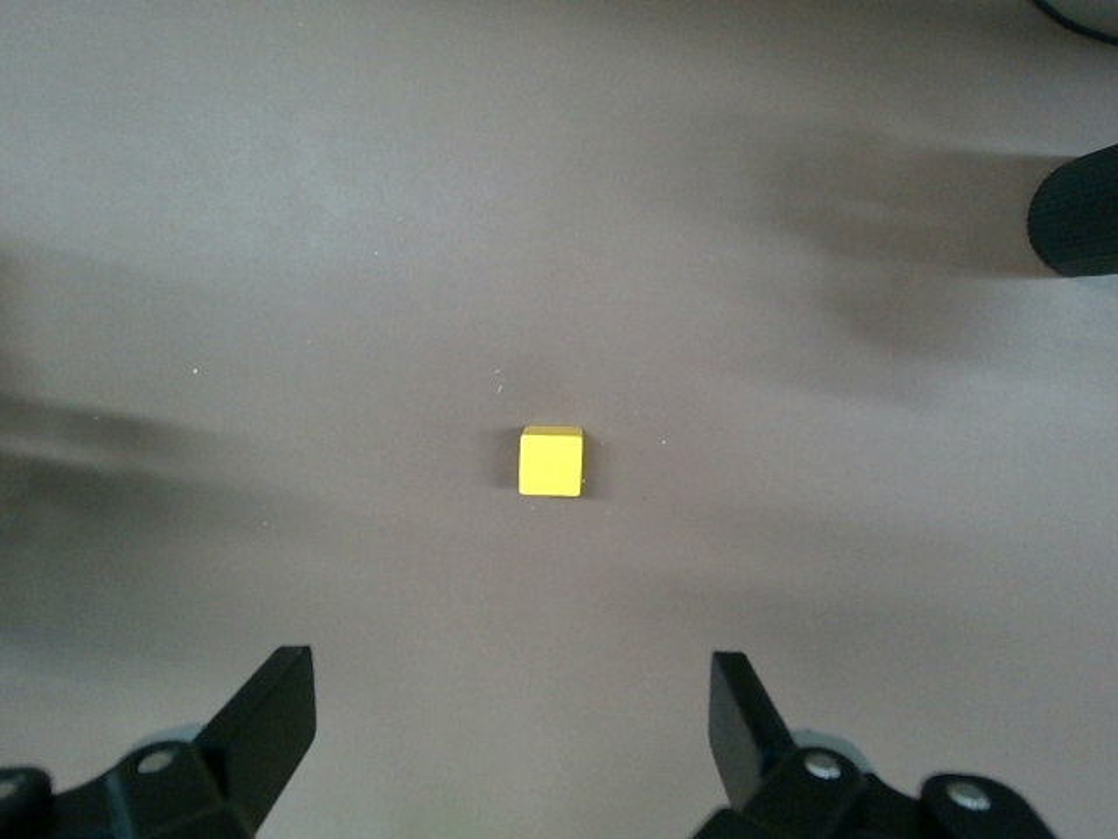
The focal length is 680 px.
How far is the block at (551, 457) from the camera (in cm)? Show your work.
Real size ≈ 5.6 cm
Edge pixels: (551, 427), (551, 497)
Size in pixels = 497 - 427 = 70 px
Distance from the camera = focal length * real size / size in pixels = 680 * 5.6 / 70 = 54.4 cm
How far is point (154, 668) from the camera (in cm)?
62.1
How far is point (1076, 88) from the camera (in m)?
0.532
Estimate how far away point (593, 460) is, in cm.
58.3
